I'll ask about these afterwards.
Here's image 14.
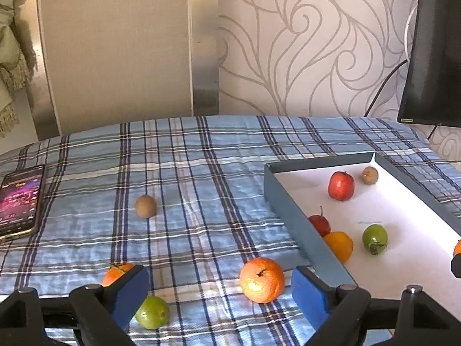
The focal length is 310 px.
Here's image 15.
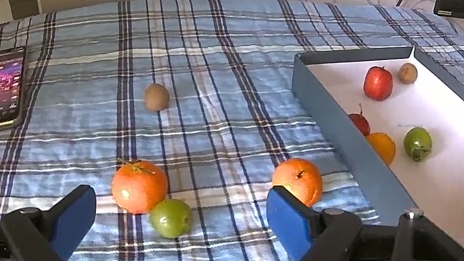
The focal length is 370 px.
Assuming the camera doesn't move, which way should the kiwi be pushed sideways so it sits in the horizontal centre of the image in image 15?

right

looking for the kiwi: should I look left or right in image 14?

left

